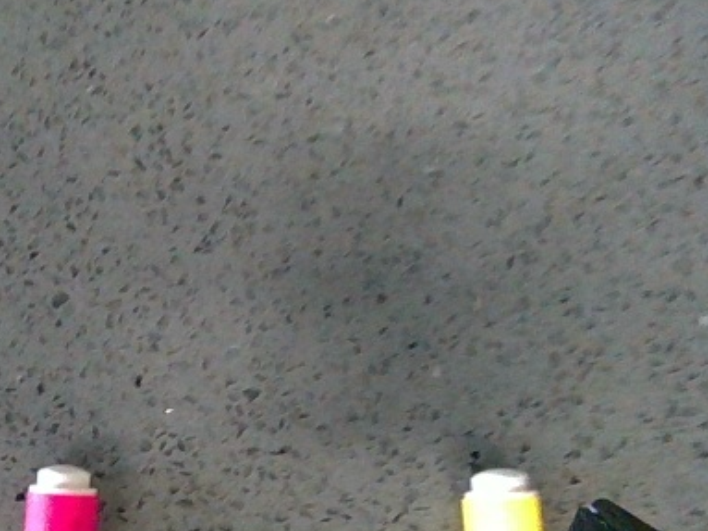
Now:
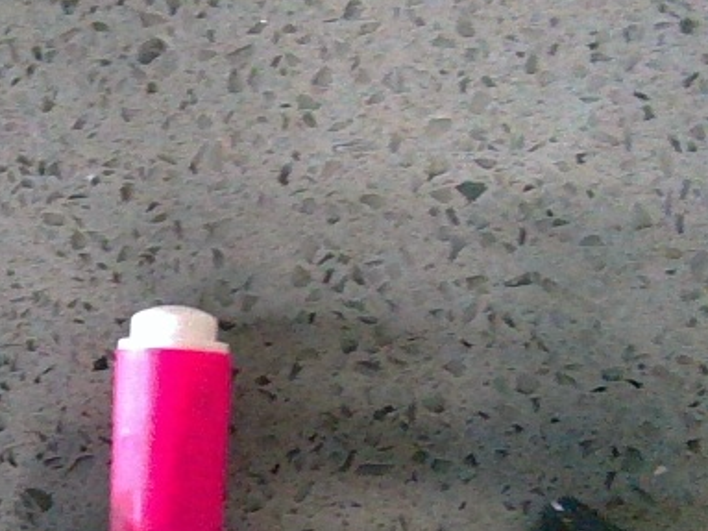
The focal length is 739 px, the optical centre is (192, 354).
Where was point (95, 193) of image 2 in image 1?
[21, 388]
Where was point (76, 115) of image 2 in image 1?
[12, 338]
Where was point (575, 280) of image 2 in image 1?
[311, 452]
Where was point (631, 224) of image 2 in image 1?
[344, 419]
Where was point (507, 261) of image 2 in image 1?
[270, 439]
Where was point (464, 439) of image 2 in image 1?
out of view
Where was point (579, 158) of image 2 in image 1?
[315, 377]
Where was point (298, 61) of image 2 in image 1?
[149, 311]
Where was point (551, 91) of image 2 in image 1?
[299, 336]
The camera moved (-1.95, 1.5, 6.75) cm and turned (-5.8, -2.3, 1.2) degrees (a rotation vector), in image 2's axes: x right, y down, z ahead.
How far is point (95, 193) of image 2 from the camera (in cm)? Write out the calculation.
In image 1: (21, 388)
Lens distortion: small
With the camera's turn undone = (21, 388) rotated by (5.8, 2.3, -1.2) degrees = (52, 316)
Disparity in y = 316 − 193 = 123 px
Pixels from centre = 316 − 354 = -38 px
Depth = (focal length × move down − pixels from centre × move ahead) / disparity = (739 × 1.5 − (-38) × 6.75) / 123 = (1108.5 − (-256.5)) / 123 = 1365 / 123 = 11.1 cm
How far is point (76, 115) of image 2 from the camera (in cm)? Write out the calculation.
In image 1: (12, 338)
Lens distortion: small
With the camera's turn undone = (12, 338) rotated by (5.8, 2.3, -1.2) degrees = (41, 267)
Disparity in y = 267 − 115 = 152 px
Pixels from centre = 267 − 354 = -87 px
Depth = (focal length × move down − pixels from centre × move ahead) / disparity = (739 × 1.5 − (-87) × 6.75) / 152 = (1108.5 − (-587.25)) / 152 = 1695.75 / 152 = 11.2 cm
